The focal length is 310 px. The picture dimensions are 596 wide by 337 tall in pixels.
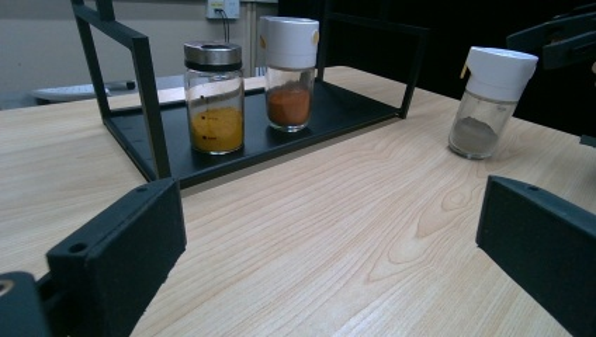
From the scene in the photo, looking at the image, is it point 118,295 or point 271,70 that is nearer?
point 118,295

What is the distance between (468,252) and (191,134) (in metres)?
0.33

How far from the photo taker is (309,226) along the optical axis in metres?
0.28

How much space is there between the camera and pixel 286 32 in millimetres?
390

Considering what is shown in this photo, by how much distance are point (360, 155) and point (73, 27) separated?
1.49m

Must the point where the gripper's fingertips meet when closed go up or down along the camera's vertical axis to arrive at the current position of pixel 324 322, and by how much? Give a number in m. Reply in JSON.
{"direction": "down", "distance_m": 0.092}

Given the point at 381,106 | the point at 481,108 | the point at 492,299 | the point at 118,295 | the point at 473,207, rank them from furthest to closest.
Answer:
the point at 381,106, the point at 481,108, the point at 473,207, the point at 492,299, the point at 118,295

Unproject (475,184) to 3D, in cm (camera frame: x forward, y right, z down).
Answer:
(37.8, 22.1, 1.9)

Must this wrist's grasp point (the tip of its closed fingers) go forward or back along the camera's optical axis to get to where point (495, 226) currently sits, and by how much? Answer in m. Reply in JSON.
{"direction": "back", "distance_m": 0.027}

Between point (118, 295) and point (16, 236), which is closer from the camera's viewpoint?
point (118, 295)

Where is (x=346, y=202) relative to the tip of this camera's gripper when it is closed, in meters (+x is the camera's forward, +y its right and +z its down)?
(0.201, 0.040, 0.027)

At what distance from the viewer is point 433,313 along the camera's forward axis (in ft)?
0.69

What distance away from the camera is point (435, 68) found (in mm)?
1023

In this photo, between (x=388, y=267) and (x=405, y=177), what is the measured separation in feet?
0.52

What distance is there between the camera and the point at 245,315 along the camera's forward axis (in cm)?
19.5

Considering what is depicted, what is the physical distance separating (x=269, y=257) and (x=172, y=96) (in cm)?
44.2

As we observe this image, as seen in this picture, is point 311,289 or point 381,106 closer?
point 311,289

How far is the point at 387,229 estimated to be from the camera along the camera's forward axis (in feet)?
0.93

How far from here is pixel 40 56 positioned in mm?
1283

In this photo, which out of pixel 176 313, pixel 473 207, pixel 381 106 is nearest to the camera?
pixel 176 313

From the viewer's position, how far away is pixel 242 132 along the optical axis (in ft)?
1.31

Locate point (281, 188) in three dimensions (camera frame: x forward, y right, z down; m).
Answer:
(0.325, -0.017, 0.021)

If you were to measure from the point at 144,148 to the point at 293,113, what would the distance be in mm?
204

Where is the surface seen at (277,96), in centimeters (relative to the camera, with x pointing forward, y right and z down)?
(43.4, -2.9, -10.4)

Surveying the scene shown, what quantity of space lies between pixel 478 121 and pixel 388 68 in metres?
0.74

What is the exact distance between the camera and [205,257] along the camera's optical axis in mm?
233

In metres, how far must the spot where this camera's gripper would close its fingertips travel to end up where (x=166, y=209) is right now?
0.06
